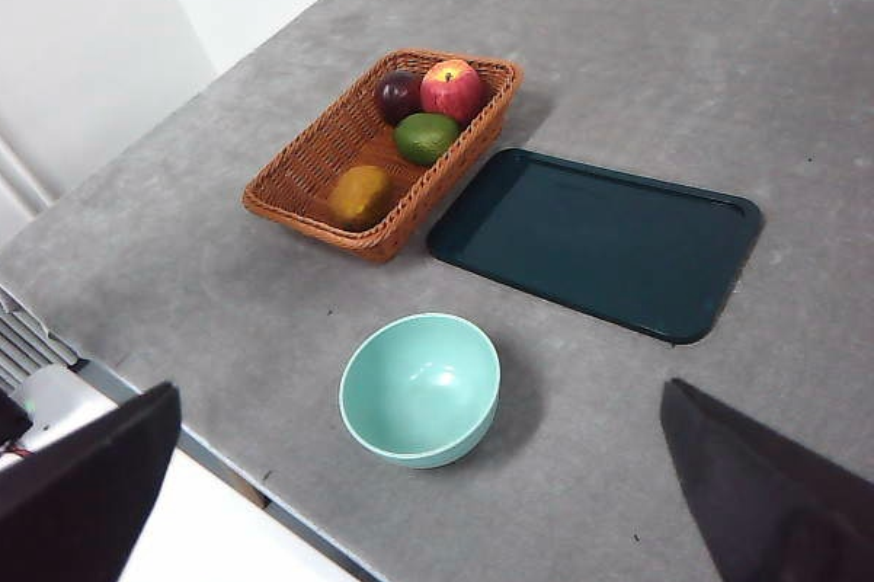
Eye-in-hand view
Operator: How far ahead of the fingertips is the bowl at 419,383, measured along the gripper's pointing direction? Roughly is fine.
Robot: 34 centimeters.
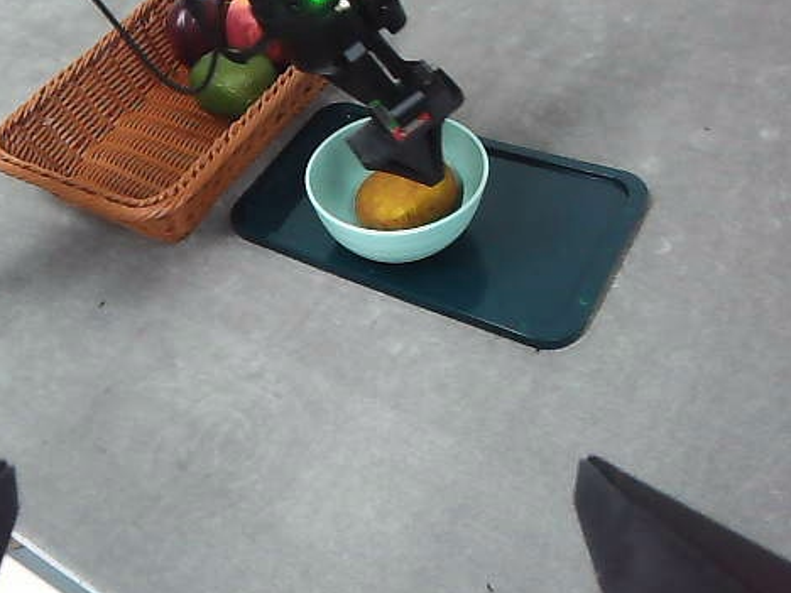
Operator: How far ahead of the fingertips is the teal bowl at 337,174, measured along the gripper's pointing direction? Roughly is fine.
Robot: 42 centimeters.
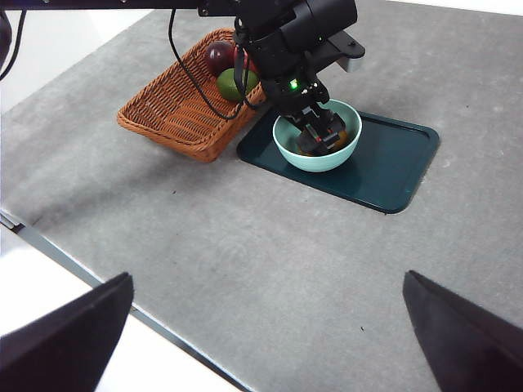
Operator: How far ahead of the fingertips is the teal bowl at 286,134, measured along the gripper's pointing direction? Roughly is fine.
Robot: 41 centimeters.
